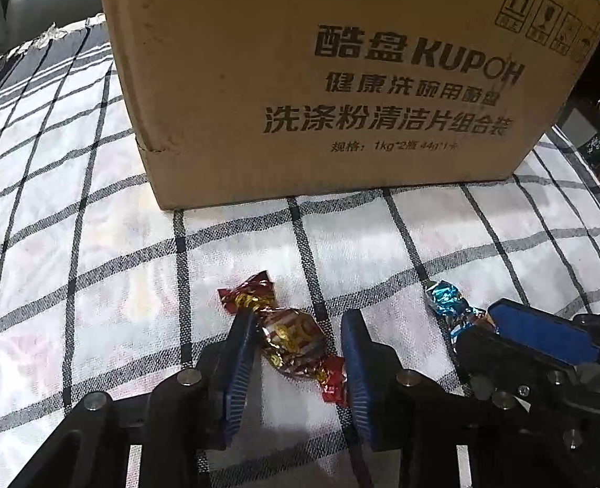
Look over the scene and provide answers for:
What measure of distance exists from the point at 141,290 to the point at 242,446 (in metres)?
0.08

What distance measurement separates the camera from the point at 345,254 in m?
0.15

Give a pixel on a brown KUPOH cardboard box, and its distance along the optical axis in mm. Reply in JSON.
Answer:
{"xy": [329, 51], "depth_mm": 94}

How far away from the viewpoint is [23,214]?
0.470 ft

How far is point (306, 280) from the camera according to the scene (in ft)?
0.47

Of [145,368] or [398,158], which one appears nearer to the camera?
[145,368]

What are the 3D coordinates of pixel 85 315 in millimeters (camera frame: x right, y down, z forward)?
(-98, 33, 121)

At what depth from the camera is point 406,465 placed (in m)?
0.05

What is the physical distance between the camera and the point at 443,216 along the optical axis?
0.17 m

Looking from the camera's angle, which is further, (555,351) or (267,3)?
(555,351)

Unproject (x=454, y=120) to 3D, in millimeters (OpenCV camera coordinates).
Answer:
(75, -59, 135)

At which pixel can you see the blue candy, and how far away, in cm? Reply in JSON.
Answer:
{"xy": [446, 299], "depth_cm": 13.3}

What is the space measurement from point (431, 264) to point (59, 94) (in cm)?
33.1

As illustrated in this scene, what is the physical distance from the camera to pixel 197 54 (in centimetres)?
8.5

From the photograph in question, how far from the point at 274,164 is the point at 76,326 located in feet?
0.39

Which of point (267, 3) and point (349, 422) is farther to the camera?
point (349, 422)

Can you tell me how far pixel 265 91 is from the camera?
0.10 m

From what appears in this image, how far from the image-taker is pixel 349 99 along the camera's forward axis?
0.12 metres

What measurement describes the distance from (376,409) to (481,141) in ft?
0.49
